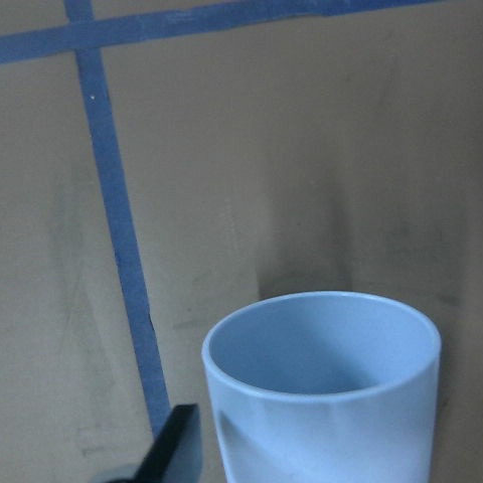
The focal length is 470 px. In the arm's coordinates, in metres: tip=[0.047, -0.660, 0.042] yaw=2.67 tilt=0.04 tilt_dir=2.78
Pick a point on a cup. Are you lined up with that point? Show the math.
Cup: pixel (321, 377)
Where the gripper would land: (341, 411)
Gap right in the image ~ -0.005 m
Gap up in the image ~ -0.001 m
Image right, in the arm's axes = (cos(yaw), sin(yaw)) = (cos(2.67), sin(2.67)) = (-0.891, 0.454)
Image up, in the arm's axes = (-sin(yaw), cos(yaw)) = (-0.454, -0.891)
Move = gap right * image right + gap up * image up = -0.005 * (-0.891, 0.454) + (-0.001) * (-0.454, -0.891) = (0.005, -0.001) m
New position = tip + move = (0.047, -0.660) + (0.005, -0.001) = (0.052, -0.661) m
Length of the move = sqrt(0.005**2 + (-0.001)**2) = 0.005 m
Lined up (within 0.02 m)? 0.005 < 0.02, so yes
